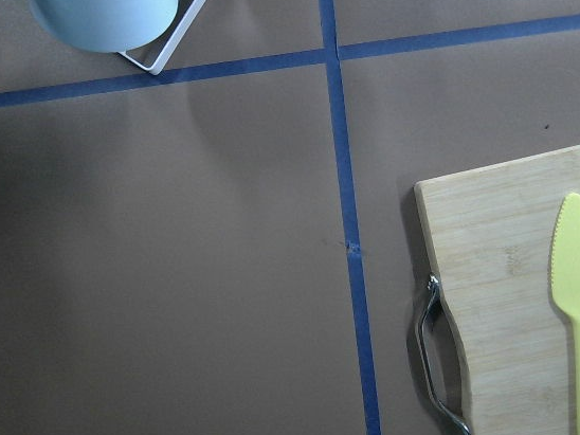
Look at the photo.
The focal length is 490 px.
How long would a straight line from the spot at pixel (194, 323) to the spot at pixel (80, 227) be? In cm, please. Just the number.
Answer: 10.2
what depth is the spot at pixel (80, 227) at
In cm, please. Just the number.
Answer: 33.4
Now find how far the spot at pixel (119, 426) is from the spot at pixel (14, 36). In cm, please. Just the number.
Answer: 27.9
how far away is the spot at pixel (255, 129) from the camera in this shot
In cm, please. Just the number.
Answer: 33.2
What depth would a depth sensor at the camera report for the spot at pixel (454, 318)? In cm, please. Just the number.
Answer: 32.0
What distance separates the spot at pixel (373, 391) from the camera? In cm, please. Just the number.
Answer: 33.5
